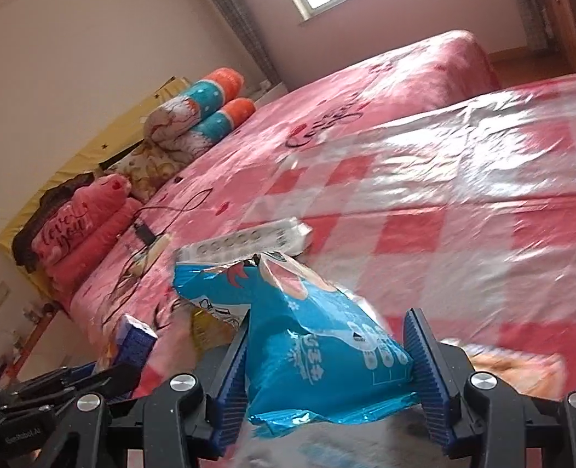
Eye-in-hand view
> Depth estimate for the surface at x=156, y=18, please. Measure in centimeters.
Around 235.4 centimeters
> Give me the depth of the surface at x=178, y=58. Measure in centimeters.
Around 251.9 centimeters
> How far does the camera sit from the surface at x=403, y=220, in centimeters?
Around 27.5 centimeters
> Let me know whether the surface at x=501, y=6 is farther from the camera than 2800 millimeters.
No
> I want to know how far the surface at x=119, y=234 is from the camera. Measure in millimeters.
Around 1616 millimeters
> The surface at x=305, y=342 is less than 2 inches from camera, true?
No
